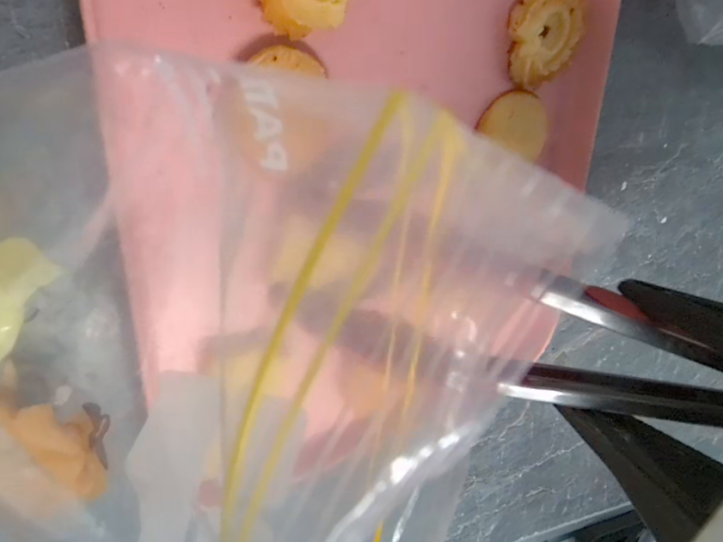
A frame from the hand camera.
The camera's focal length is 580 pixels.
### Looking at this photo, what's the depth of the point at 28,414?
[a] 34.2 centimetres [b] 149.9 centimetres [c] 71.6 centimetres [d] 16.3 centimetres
[d]

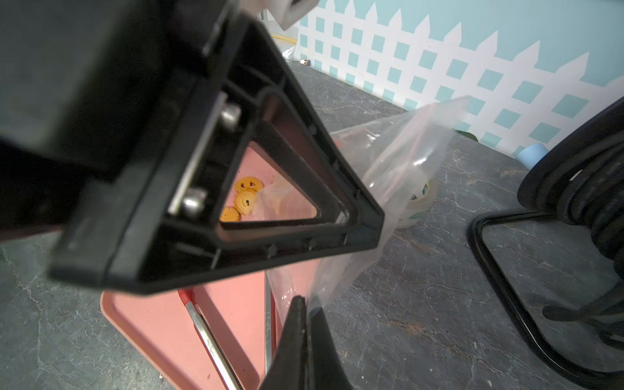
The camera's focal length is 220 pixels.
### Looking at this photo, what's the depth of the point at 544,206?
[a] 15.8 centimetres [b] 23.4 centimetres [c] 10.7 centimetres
[b]

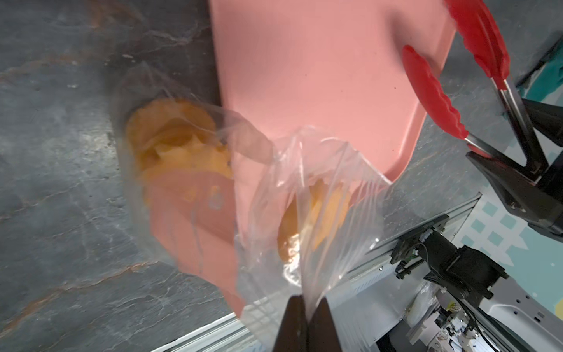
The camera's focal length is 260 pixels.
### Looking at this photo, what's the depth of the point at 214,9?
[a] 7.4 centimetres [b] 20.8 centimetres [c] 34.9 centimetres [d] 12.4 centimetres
[d]

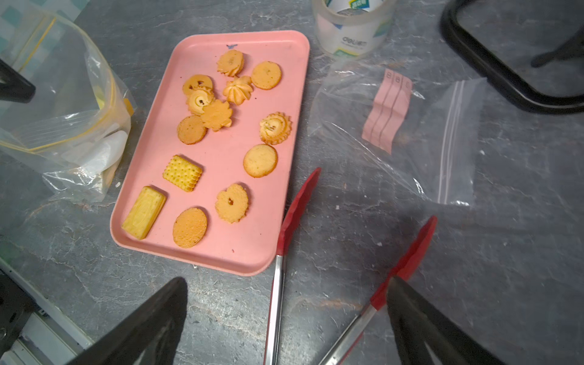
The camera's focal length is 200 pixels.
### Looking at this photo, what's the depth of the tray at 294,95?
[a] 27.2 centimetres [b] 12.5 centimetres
[a]

